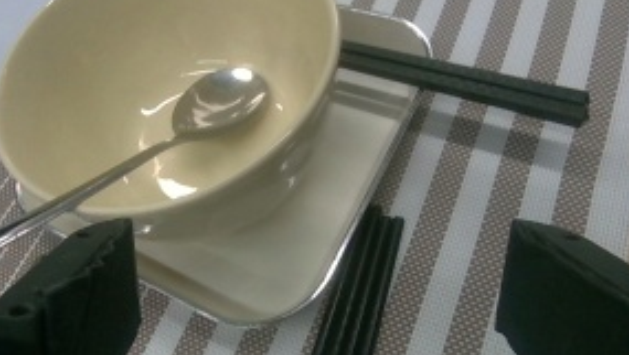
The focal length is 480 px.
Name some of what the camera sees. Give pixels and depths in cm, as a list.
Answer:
- spoon (219,100): 20.0 cm
- small tray (292,265): 18.5 cm

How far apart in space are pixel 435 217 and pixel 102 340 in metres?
0.144

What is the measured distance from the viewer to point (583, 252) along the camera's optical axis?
0.079m

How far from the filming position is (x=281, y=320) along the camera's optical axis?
176mm

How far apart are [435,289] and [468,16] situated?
138 mm

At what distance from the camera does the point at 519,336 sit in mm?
86

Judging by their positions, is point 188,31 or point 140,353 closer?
point 140,353

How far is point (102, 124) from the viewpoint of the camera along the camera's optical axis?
0.646ft

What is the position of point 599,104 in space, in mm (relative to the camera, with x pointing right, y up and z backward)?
(116, 29, -209)

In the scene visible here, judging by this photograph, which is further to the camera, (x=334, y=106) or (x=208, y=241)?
(x=334, y=106)

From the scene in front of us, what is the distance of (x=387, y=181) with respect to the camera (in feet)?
0.663

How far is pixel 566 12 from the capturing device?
23.7 centimetres

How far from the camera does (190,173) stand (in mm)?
200

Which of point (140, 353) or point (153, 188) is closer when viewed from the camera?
point (140, 353)

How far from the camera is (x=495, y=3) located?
0.245m

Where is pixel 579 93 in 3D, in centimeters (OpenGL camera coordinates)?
(9.4, 2.9, -18.1)

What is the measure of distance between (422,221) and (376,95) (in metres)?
0.063

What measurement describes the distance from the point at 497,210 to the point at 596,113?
61 mm
